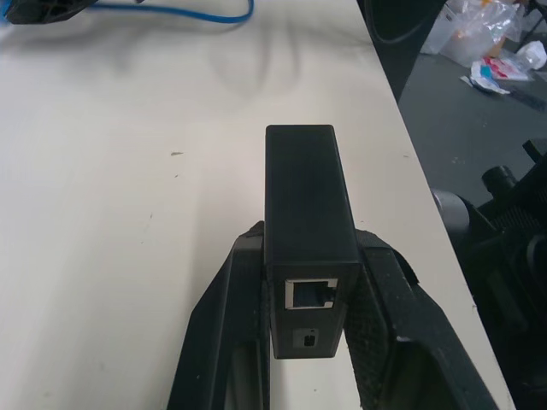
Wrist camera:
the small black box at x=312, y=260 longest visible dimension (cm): 6
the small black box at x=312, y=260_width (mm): 19
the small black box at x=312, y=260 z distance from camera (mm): 66
